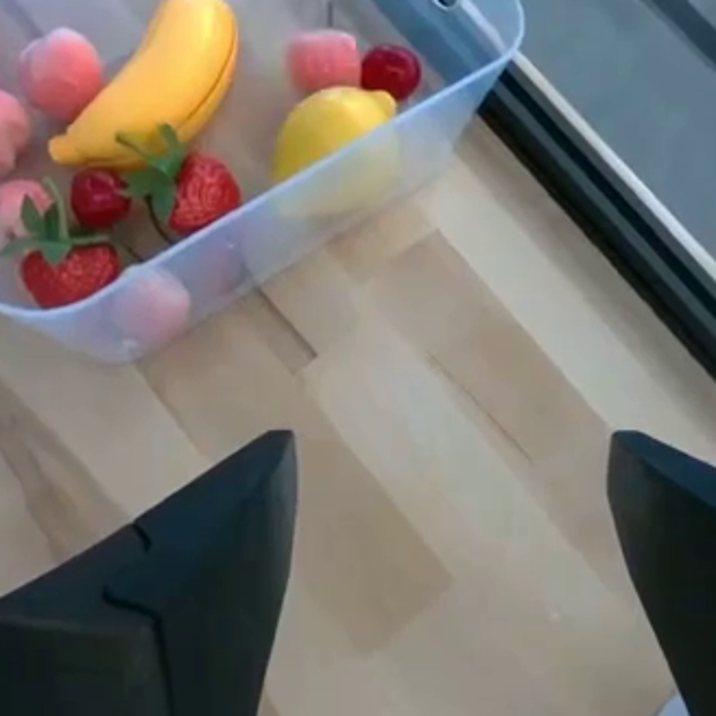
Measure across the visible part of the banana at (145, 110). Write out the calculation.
Real span: about 8.2 cm
Edge pixels: (101, 167), (229, 7)
Span in the image = sqrt((229 - 101)^2 + (167 - 7)^2) = 205 px
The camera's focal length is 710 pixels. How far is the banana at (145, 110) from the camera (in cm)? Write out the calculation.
Distance = focal length * real span / span in the image = 710 * 8.2 / 205 = 28.4 cm
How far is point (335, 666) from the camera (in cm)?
24.3
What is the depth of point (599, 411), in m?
0.29
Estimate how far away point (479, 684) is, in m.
0.25
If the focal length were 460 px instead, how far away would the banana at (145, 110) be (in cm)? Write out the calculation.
Distance = focal length * real span / span in the image = 460 * 8.2 / 205 = 18.4 cm
